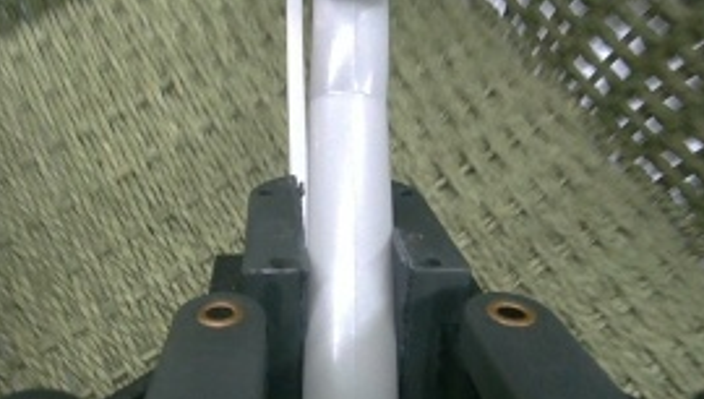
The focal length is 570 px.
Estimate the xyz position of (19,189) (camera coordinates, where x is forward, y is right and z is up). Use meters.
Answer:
(0.216, -0.136, 0.004)

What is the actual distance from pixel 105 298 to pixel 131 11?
13.3cm

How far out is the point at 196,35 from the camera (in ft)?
0.810

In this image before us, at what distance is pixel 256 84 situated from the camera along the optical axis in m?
0.241

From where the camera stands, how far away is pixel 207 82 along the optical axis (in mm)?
239

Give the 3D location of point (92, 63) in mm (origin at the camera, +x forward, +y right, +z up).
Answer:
(238, -115, 61)

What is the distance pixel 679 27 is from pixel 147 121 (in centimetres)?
19.4

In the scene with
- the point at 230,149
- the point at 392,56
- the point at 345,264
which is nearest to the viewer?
the point at 345,264

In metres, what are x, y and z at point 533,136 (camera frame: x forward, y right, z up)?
(0.240, 0.073, 0.026)

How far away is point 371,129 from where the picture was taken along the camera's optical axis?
94mm

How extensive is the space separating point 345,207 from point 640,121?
0.172m

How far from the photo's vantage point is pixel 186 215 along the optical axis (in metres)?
0.218

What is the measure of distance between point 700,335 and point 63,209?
24.1 centimetres

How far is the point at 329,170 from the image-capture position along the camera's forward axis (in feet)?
0.300

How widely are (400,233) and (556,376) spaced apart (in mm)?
33

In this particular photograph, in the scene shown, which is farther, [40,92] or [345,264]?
[40,92]

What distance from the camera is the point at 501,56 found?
253 millimetres

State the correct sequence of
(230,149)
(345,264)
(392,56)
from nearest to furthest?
1. (345,264)
2. (230,149)
3. (392,56)

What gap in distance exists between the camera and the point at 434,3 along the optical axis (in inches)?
10.26

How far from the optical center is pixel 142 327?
0.201m

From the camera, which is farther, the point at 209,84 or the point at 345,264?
the point at 209,84

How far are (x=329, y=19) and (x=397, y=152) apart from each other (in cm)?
13.8

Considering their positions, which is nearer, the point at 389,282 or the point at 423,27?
the point at 389,282
